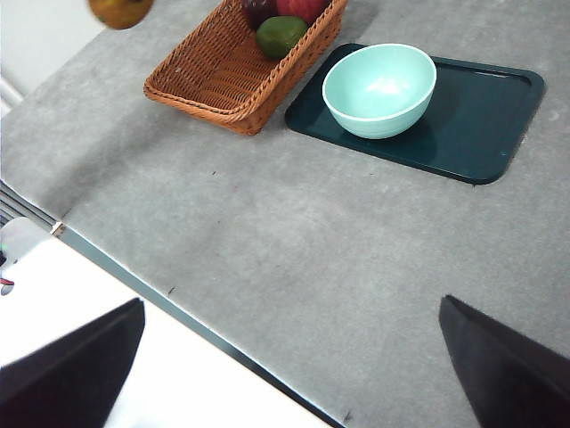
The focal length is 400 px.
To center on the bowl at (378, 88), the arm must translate right.
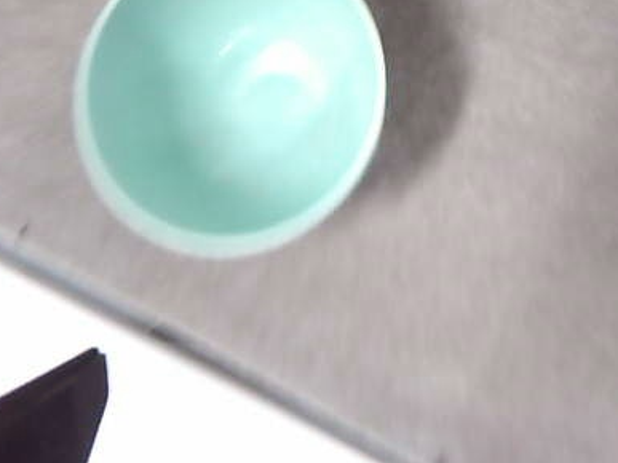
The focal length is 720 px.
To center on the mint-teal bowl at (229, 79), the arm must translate left.
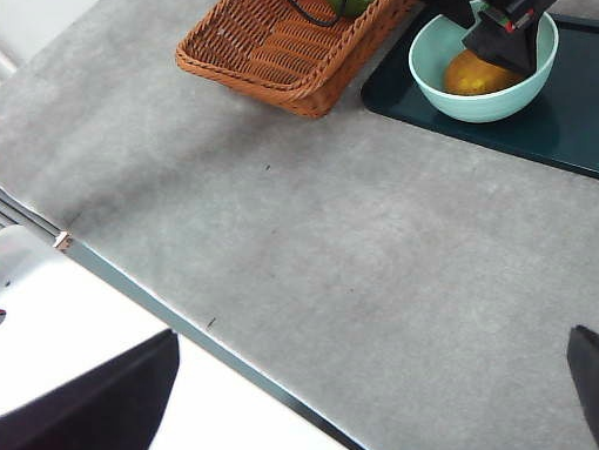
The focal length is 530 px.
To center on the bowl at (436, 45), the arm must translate right.
